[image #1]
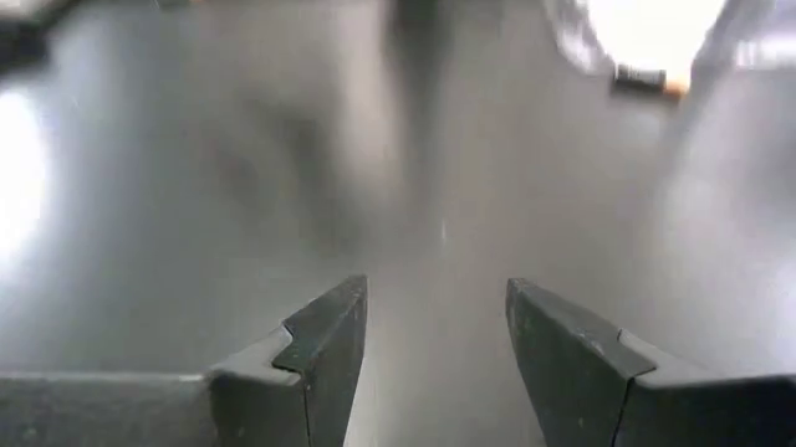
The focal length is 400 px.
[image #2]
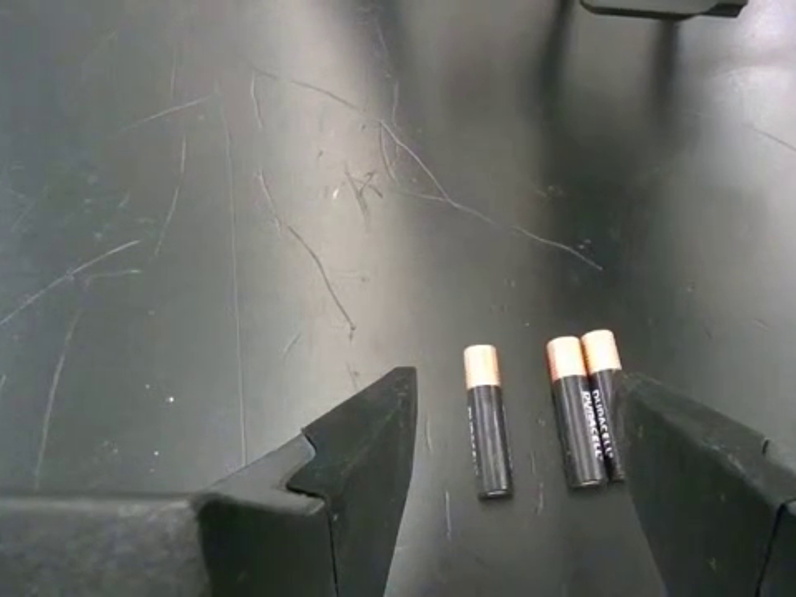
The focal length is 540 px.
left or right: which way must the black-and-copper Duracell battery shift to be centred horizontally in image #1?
Left
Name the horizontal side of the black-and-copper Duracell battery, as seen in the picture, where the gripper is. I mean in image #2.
Left
